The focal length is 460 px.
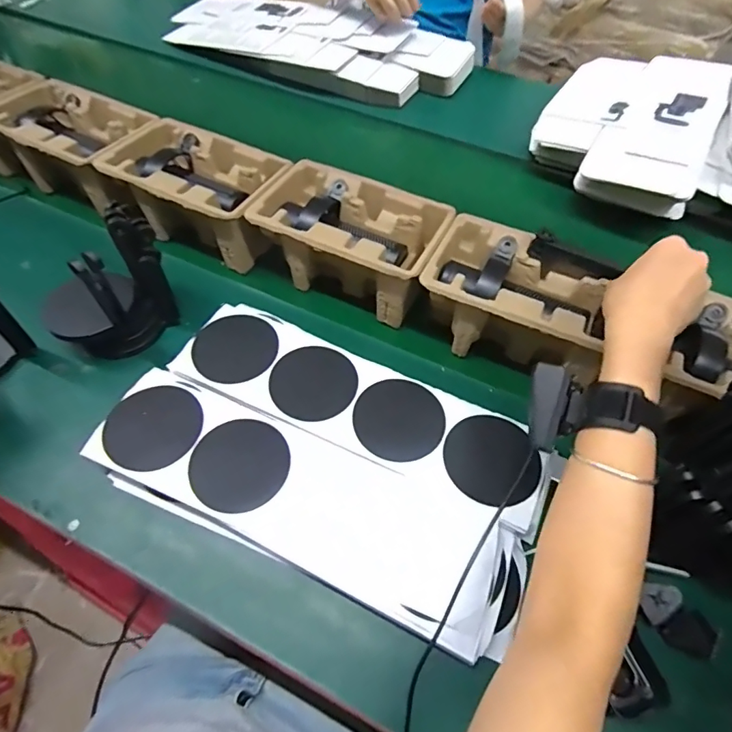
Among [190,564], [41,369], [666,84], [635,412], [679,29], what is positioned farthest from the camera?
[679,29]

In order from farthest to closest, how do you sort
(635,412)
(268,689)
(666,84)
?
(666,84) > (268,689) > (635,412)

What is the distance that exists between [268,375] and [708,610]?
18.52 inches

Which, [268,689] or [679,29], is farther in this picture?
[679,29]

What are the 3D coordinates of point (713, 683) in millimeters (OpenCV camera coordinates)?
(286, 260, 380)

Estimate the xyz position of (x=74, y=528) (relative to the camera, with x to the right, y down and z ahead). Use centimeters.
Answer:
(-27.9, 15.5, 44.2)

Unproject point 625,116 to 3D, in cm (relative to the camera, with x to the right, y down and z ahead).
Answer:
(43.9, -42.1, 78.1)

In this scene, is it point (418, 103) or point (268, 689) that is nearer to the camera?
point (268, 689)

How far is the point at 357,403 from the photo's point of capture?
1.607 ft

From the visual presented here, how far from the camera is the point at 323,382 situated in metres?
0.51

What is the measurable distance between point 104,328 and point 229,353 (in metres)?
0.14

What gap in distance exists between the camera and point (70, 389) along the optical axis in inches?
21.24

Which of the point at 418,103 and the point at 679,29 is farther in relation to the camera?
the point at 679,29

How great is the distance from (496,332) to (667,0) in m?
1.68

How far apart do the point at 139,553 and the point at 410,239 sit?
458 mm

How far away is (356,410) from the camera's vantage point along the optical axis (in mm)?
485

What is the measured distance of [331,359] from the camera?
52.5cm

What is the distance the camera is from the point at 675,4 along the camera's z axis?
149.6cm

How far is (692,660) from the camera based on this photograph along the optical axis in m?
0.39

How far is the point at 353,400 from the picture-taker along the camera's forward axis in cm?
49.3

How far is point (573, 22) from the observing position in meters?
1.62

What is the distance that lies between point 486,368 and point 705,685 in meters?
0.35

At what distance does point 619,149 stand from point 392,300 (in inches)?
19.11
